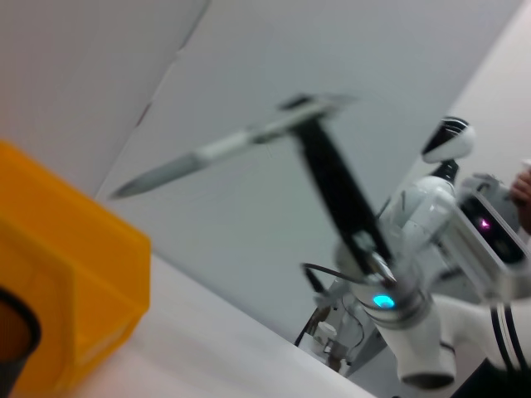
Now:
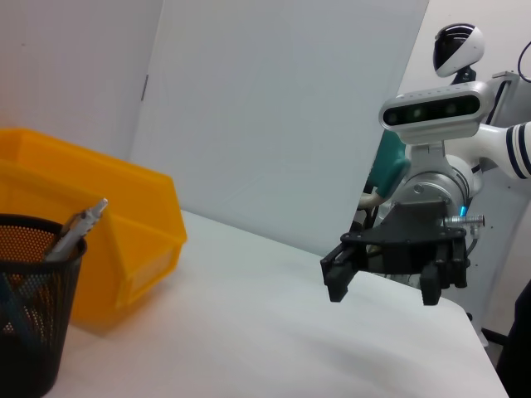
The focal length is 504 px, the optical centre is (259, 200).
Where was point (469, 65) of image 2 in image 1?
[454, 159]
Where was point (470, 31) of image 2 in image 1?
[463, 127]
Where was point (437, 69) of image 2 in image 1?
[424, 154]
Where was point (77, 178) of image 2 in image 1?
[48, 215]
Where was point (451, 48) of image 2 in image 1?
[443, 137]
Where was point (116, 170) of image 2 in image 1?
[93, 217]
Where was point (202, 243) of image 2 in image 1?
[161, 299]
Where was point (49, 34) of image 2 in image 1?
[60, 53]
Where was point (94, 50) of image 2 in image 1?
[102, 75]
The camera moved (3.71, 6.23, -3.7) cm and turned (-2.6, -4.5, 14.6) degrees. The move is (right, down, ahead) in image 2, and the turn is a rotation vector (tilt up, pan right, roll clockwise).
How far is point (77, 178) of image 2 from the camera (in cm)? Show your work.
In image 1: (48, 215)
Lens distortion: small
With the camera's turn undone = (48, 215) rotated by (2.6, 4.5, -14.6) degrees = (101, 238)
Shift in y = 238 - 178 = 60 px
Pixels from centre = 238 - 200 = 38 px
Depth = (focal length * move down - pixels from centre * move ahead) / shift = (504 * 6.23 - 38 * (-3.7)) / 60 = (3139.92 - (-140.6)) / 60 = 3280.52 / 60 = 54.7 cm
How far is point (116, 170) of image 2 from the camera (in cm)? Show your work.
In image 1: (93, 217)
Lens distortion: small
With the camera's turn undone = (93, 217) rotated by (2.6, 4.5, -14.6) degrees = (142, 230)
Shift in y = 230 - 170 = 60 px
Pixels from centre = 230 - 200 = 30 px
Depth = (focal length * move down - pixels from centre * move ahead) / shift = (504 * 6.23 - 30 * (-3.7)) / 60 = (3139.92 - (-111)) / 60 = 3250.92 / 60 = 54.2 cm
